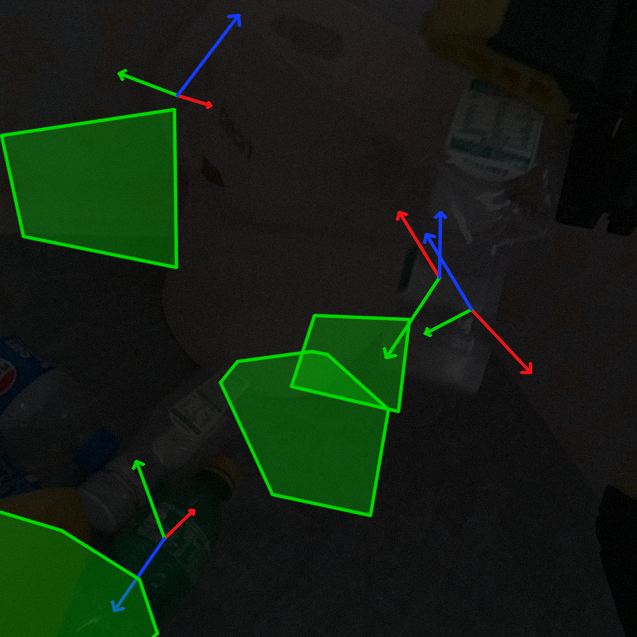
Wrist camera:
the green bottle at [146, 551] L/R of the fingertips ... Left
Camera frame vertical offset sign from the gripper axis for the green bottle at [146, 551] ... Down
